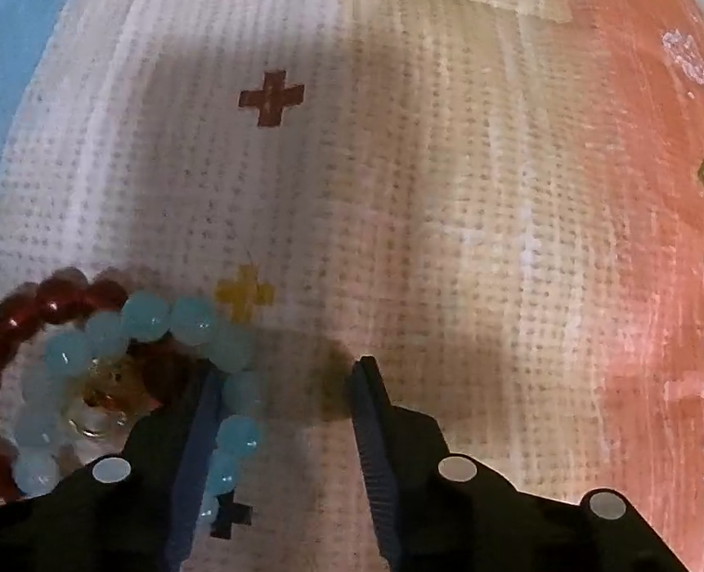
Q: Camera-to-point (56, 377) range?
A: The camera is 111 millimetres from point (56, 377).
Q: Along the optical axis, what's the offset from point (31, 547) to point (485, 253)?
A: 82 millimetres behind.
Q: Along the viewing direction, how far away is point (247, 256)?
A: Maybe 129 millimetres.
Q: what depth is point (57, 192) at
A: Somewhere near 126 millimetres.
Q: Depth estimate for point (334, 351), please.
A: Somewhere near 127 millimetres.
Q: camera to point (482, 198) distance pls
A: About 145 millimetres.
